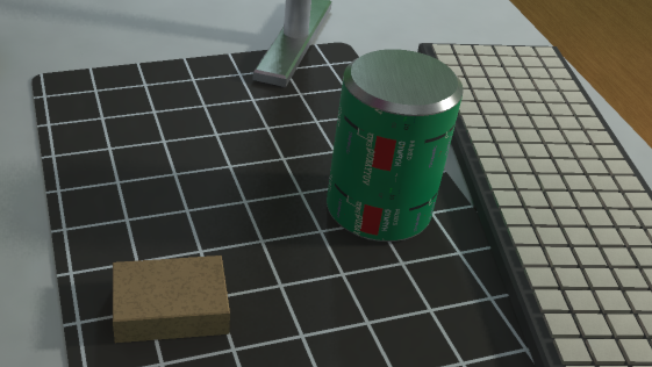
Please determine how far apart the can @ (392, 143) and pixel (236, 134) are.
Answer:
I get 0.176 m.
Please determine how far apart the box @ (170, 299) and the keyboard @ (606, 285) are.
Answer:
I get 0.267 m.
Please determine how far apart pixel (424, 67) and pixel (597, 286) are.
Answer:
I get 0.172 m.
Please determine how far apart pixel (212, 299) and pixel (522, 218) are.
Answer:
I get 0.222 m.
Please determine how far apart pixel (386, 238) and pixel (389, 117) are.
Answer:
I get 0.096 m.
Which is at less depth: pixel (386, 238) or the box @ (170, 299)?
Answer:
That's the box @ (170, 299).
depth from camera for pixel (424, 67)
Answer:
It's about 0.495 m away.
